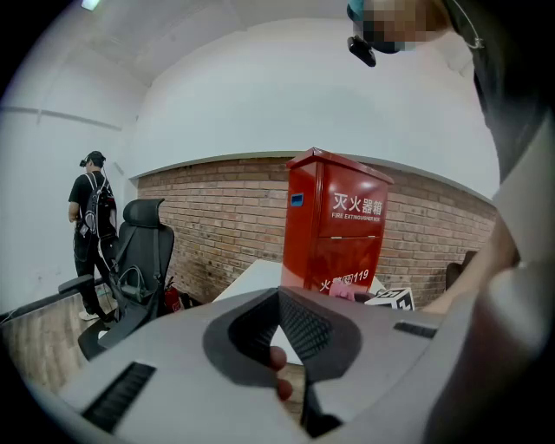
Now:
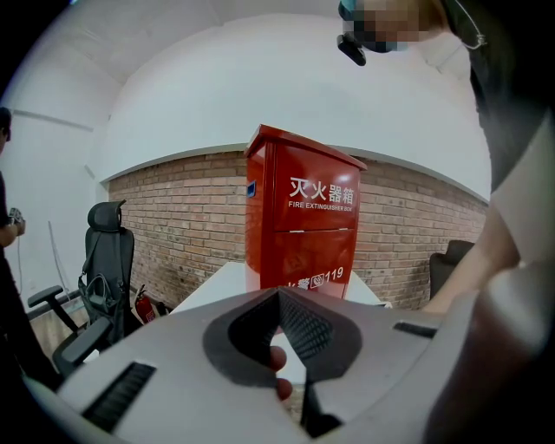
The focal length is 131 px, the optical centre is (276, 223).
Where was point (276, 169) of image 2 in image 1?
[323, 186]
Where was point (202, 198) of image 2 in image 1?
[235, 199]
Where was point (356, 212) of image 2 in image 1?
[383, 221]
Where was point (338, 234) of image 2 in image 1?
[367, 241]
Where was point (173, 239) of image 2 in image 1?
[204, 236]
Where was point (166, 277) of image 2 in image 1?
[194, 270]
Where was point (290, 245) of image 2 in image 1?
[329, 250]
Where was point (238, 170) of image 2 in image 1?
[270, 175]
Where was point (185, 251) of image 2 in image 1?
[215, 248]
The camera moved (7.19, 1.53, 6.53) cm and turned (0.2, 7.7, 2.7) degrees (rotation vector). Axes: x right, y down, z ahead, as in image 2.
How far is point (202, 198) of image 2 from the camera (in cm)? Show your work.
In image 1: (235, 199)
Lens distortion: too large to triangulate
Depth ~ 79.9 cm
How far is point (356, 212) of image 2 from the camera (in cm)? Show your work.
In image 1: (383, 221)
Lens distortion: too large to triangulate
Depth ~ 38.3 cm
